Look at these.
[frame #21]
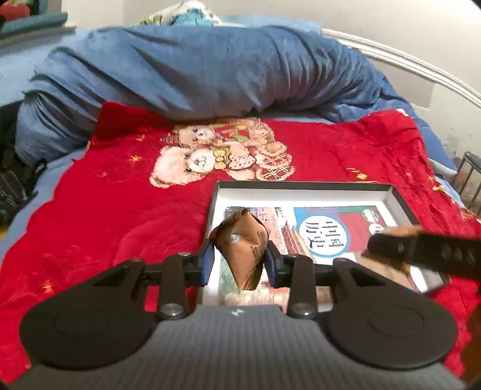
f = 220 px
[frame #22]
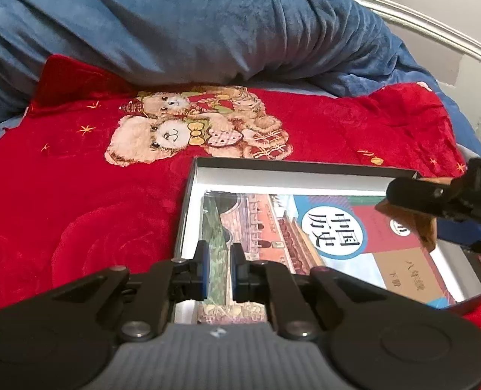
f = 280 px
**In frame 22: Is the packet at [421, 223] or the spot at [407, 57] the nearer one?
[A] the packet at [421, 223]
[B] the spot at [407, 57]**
[A]

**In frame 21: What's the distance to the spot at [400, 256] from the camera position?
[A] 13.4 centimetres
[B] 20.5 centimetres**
[A]

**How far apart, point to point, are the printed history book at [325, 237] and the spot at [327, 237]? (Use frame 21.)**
0.3 centimetres

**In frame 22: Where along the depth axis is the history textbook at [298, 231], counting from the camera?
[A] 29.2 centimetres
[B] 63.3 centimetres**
[A]

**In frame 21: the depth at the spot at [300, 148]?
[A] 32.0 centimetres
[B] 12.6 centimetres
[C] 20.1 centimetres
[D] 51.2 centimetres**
[D]

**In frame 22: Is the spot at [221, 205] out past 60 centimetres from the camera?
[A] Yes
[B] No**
[B]

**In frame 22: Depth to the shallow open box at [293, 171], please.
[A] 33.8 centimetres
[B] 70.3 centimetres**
[A]

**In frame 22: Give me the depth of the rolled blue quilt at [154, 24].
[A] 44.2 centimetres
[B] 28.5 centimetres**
[A]

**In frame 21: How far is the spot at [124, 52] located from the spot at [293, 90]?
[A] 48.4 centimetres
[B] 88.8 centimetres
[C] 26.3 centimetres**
[A]

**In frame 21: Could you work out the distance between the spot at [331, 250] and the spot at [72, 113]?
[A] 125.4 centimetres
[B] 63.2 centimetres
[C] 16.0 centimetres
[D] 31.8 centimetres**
[B]

